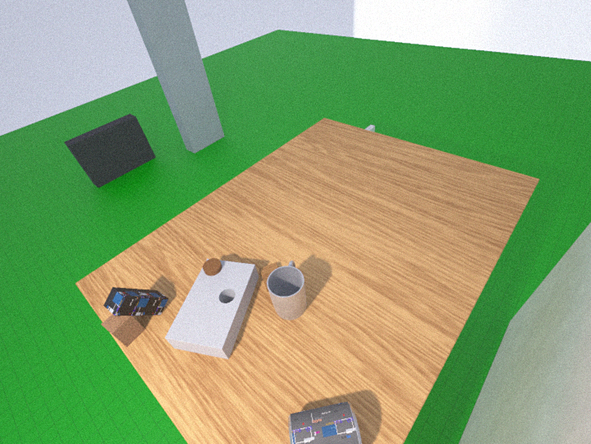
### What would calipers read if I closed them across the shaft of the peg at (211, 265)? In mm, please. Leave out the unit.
45

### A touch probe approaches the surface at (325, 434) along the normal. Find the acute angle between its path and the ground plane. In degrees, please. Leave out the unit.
76

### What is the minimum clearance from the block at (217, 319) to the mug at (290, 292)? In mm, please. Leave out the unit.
62

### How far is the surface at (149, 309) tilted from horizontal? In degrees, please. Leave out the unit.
90

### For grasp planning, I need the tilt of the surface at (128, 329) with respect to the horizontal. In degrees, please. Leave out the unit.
90

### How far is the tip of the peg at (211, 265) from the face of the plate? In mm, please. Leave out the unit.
13

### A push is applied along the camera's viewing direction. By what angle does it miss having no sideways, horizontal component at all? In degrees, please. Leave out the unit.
46

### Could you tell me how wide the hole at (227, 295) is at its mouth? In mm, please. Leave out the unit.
39

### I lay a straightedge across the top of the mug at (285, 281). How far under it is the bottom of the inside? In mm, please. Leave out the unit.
95

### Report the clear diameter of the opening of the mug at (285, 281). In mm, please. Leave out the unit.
76

